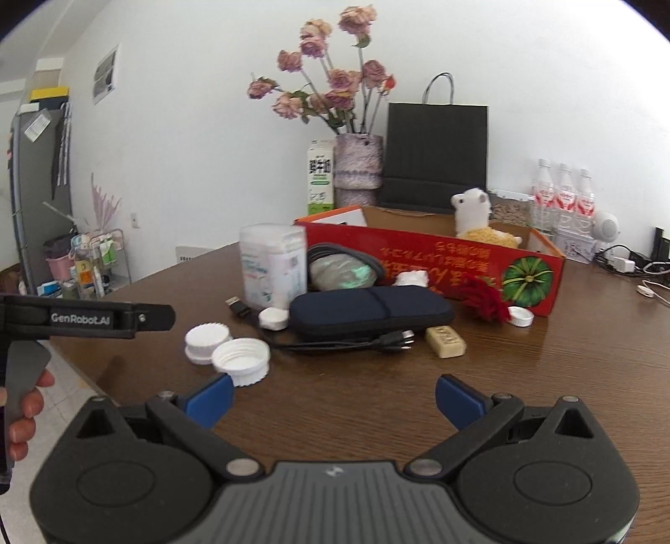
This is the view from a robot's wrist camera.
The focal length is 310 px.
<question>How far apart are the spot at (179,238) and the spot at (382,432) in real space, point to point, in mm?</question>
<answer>1390 millimeters</answer>
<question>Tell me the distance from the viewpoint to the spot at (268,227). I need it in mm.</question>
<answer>289 millimeters</answer>
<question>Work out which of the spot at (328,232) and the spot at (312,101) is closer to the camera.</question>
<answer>the spot at (328,232)</answer>
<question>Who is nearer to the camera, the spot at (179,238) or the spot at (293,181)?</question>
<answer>the spot at (293,181)</answer>
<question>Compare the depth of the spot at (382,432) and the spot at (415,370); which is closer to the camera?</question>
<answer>the spot at (382,432)</answer>
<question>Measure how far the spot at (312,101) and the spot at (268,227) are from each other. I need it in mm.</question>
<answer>636 millimeters</answer>
